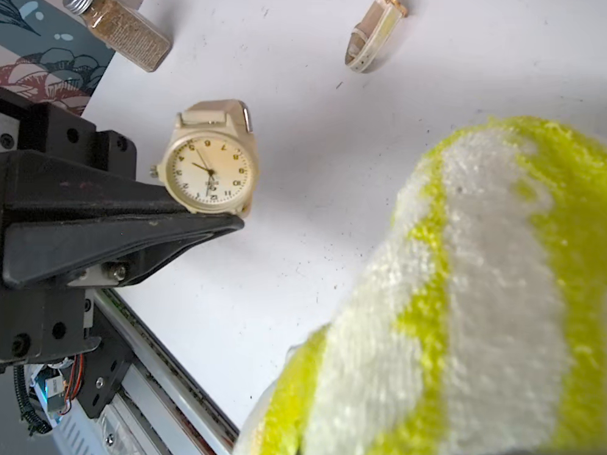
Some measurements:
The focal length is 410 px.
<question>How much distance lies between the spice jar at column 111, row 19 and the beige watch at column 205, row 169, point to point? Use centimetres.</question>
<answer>The 3D distance between the spice jar at column 111, row 19 and the beige watch at column 205, row 169 comes to 45.8 centimetres.</answer>
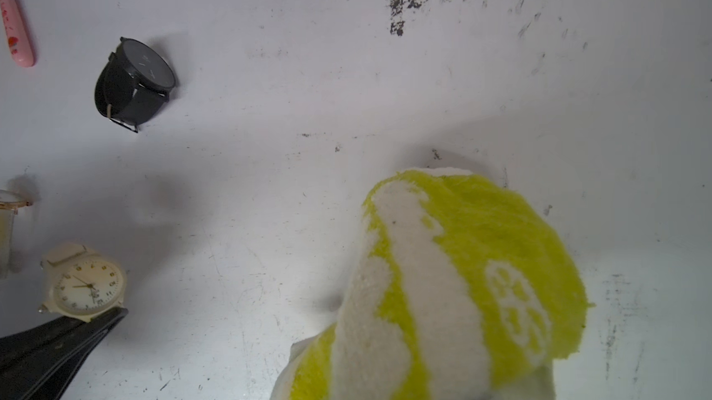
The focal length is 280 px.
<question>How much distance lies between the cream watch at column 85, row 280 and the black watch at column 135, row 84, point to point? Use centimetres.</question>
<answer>The 3D distance between the cream watch at column 85, row 280 and the black watch at column 135, row 84 comes to 15.2 centimetres.</answer>
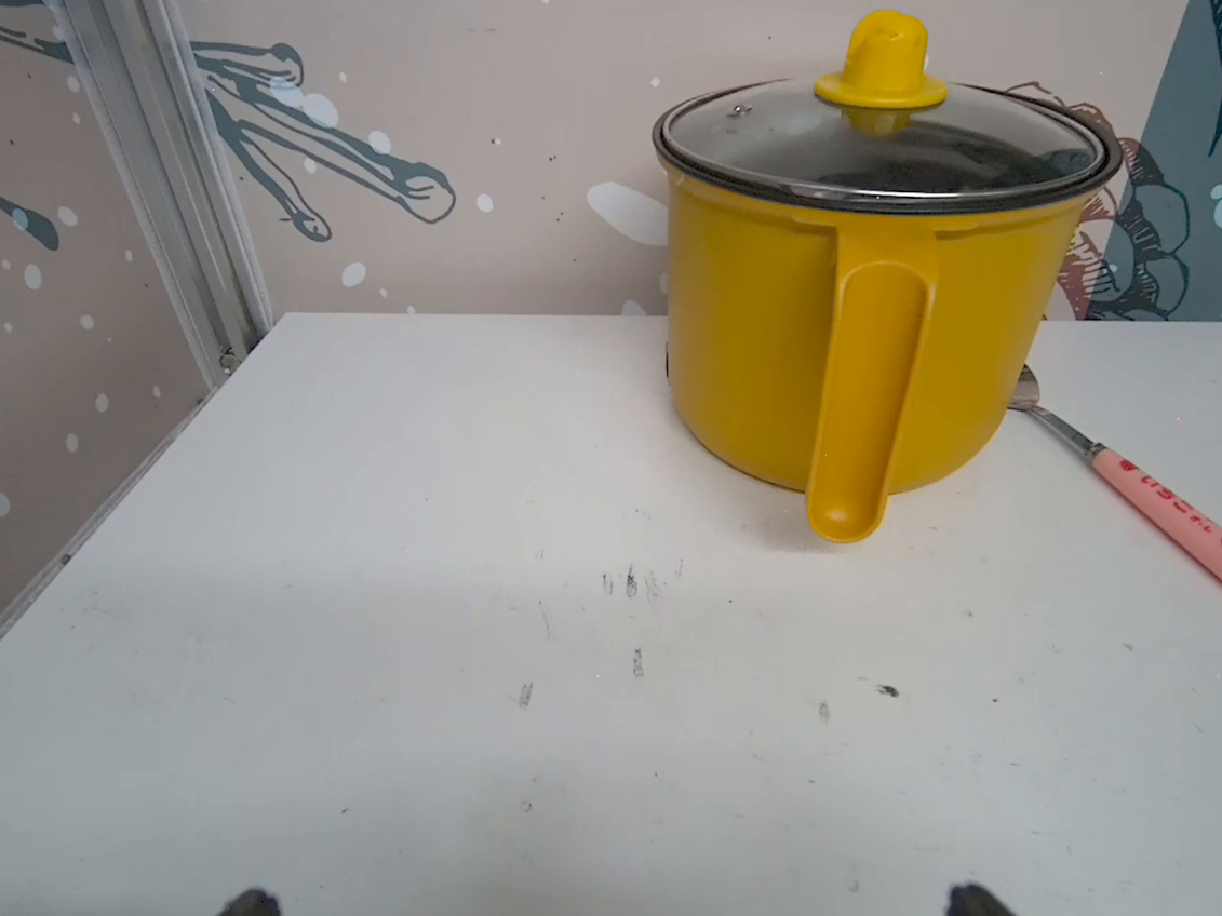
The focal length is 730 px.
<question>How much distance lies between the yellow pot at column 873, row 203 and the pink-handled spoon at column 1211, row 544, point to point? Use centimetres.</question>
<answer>The 3D distance between the yellow pot at column 873, row 203 and the pink-handled spoon at column 1211, row 544 comes to 18.3 centimetres.</answer>
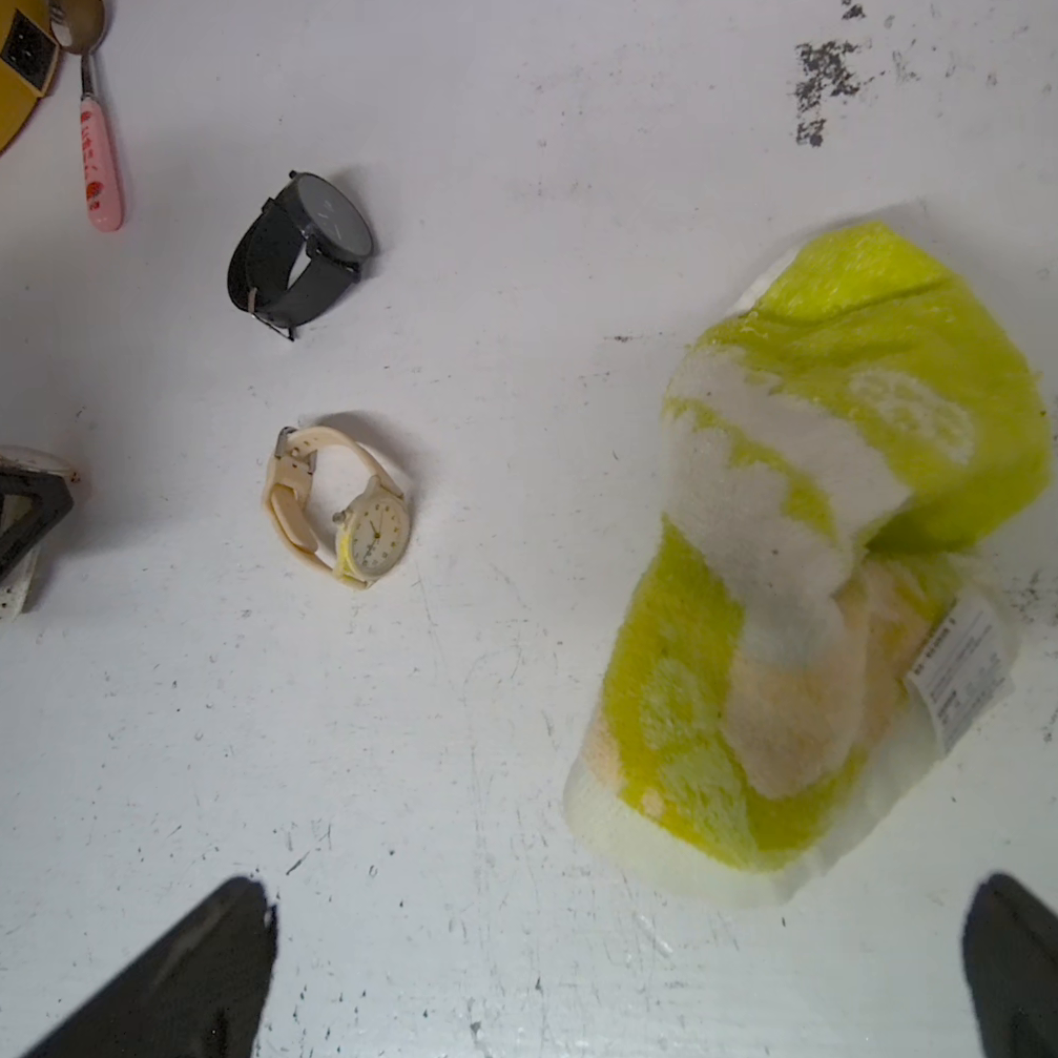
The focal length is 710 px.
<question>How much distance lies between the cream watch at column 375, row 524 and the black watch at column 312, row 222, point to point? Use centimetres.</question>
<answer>The 3D distance between the cream watch at column 375, row 524 and the black watch at column 312, row 222 comes to 12.2 centimetres.</answer>
